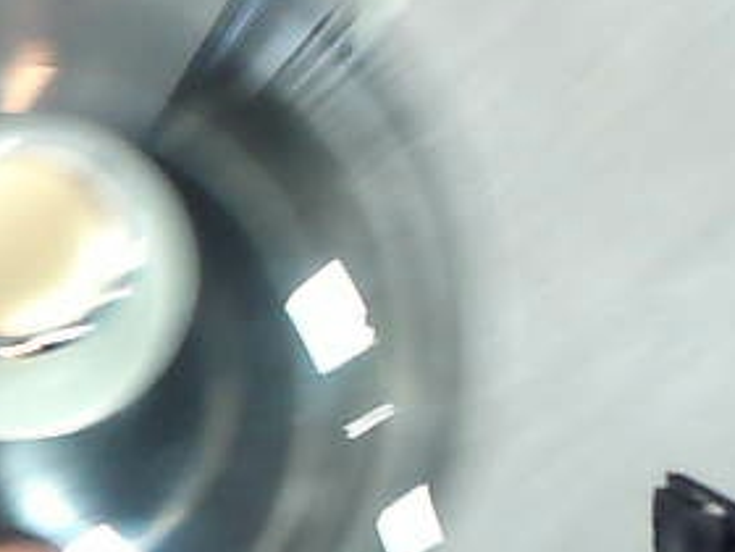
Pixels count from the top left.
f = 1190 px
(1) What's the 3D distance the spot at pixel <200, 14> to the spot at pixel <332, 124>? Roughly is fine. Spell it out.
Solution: Five centimetres.
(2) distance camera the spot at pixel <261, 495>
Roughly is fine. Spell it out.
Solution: Thirty-six centimetres.
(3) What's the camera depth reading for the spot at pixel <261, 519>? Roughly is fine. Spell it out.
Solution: Thirty-five centimetres.
